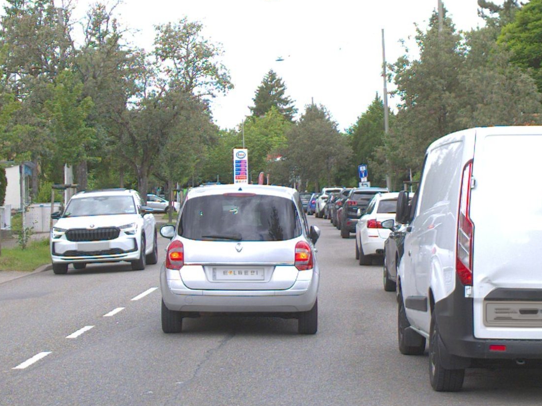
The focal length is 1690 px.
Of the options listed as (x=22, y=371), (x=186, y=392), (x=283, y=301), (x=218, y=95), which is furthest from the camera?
(x=218, y=95)

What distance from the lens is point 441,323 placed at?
13403 mm

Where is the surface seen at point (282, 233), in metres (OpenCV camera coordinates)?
(0.11, 0.31, 16.83)

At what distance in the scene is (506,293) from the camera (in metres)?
11.9

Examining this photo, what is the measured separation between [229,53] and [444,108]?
2185 cm

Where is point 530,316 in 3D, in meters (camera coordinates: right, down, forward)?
(1.81, 0.79, 11.90)

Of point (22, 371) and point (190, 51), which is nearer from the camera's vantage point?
point (22, 371)

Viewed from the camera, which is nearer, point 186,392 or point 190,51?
point 186,392

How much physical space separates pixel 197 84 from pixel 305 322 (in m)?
52.0

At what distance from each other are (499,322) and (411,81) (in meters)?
40.6

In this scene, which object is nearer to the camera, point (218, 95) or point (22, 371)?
point (22, 371)

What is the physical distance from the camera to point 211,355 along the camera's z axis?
1598cm

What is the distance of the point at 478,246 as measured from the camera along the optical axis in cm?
1205

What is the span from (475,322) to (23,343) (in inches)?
281

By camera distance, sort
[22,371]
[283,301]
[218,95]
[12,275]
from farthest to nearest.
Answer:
[218,95] > [12,275] > [283,301] > [22,371]

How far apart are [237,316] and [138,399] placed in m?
4.30

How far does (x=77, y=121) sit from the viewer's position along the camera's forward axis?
48.5 meters

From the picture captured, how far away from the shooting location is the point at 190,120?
71530 millimetres

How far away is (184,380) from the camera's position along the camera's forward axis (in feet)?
45.3

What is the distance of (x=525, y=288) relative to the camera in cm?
1186

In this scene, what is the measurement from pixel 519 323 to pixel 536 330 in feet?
0.42

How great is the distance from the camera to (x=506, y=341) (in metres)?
11.9

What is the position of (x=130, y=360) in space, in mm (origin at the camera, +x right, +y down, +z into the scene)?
(-1287, 1438, 15526)
